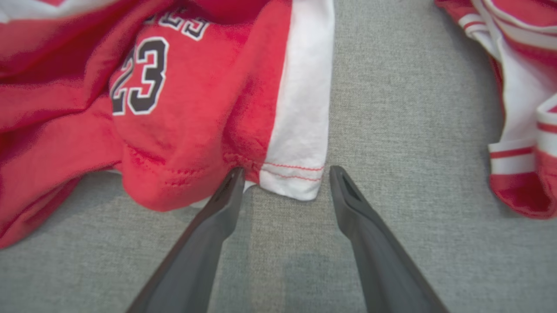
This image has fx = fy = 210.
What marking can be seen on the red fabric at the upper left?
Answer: It has the number 23 in black with a white outline.
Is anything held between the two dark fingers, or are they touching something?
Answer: Nothing is clearly held between the fingers, though the left one is at or very near the edge of the red and white fabric.
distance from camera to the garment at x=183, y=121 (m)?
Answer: 0.074 m
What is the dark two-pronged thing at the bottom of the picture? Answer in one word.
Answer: Gripper
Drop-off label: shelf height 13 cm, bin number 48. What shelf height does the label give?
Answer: 13 cm
